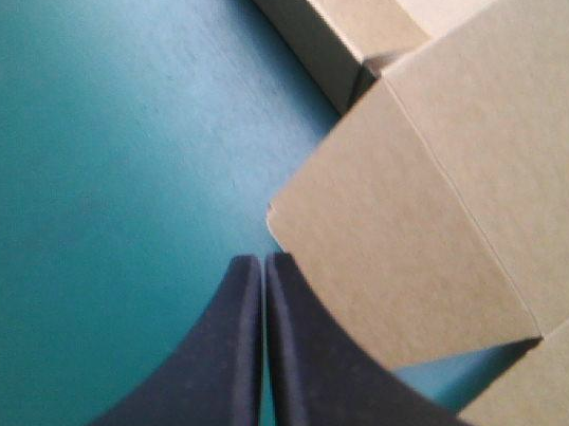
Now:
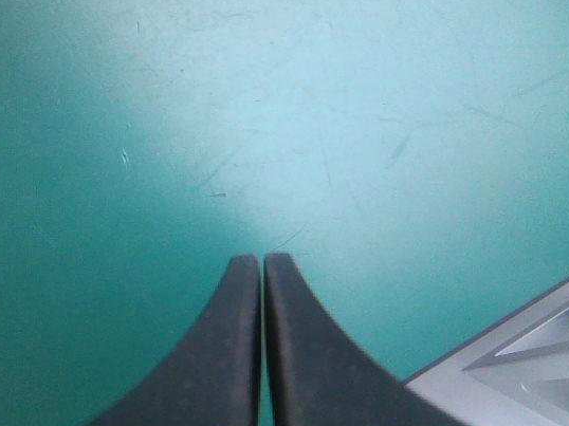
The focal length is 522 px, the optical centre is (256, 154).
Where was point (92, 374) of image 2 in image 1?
out of view
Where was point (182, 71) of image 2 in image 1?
[264, 212]
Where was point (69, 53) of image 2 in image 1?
[180, 205]
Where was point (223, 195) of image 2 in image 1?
hidden
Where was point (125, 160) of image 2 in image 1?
hidden
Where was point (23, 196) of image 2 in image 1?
[151, 319]
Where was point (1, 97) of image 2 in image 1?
[133, 243]
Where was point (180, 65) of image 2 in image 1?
[262, 207]
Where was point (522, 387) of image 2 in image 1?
out of view
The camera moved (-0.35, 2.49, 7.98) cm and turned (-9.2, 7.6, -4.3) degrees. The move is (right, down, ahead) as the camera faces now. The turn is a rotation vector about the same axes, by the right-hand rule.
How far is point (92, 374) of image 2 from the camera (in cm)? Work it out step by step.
In image 1: out of view, so can't triangulate
Estimated depth ~ 25.6 cm
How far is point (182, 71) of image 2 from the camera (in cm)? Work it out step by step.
In image 1: (264, 212)
Lens distortion: small
Without the rotation = (264, 212) rotated by (9.2, -7.6, 4.3) degrees = (193, 126)
Shift in y = 126 - 71 = 55 px
Pixels from centre = 126 - 154 = -28 px
Depth = (focal length * move down - pixels from centre * move ahead) / shift = (522 * 2.49 - (-28) * 7.98) / 55 = (1299.78 - (-223.44)) / 55 = 1523.22 / 55 = 27.7 cm
